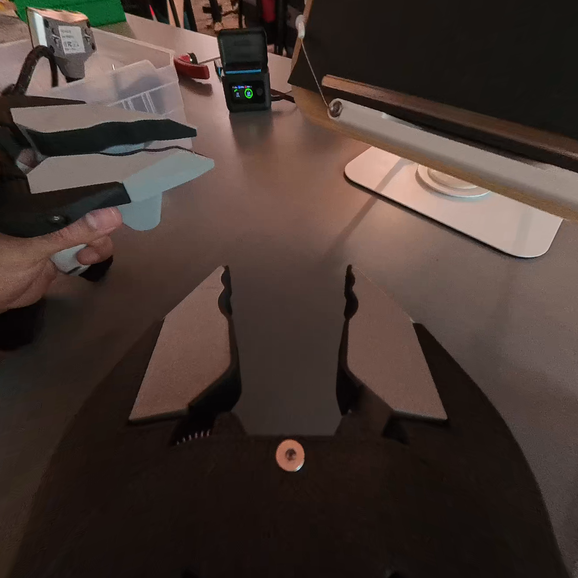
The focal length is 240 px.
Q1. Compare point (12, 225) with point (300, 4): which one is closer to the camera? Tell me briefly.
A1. Point (12, 225) is in front.

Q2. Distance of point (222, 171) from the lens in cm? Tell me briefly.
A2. Depth: 31.9 cm.

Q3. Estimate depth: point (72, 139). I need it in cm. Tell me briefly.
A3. Its depth is about 14.8 cm.

